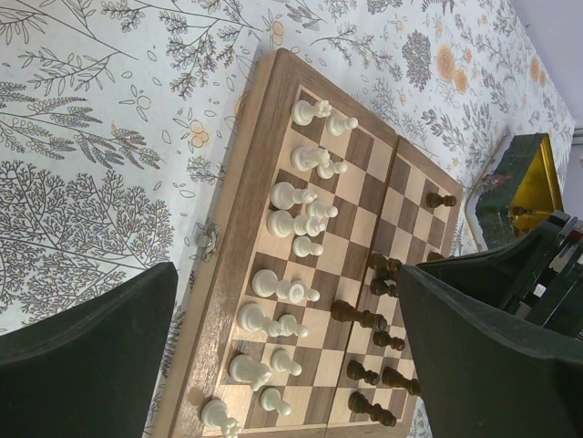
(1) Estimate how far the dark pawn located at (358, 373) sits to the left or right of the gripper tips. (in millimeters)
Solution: 58 mm to the right
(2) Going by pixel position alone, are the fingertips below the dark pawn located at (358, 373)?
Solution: no
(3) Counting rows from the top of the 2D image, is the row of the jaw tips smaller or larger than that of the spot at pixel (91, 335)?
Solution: smaller
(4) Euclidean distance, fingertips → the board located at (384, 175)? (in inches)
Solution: 9.1 in
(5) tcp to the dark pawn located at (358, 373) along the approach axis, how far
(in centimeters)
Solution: 3.8 cm
